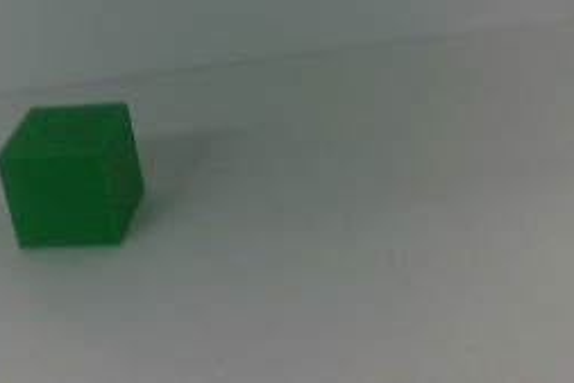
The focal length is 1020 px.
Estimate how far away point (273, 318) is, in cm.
42.1
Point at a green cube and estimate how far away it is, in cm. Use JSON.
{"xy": [71, 171], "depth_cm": 46.9}
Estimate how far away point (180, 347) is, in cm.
41.2
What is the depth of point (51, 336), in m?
0.428
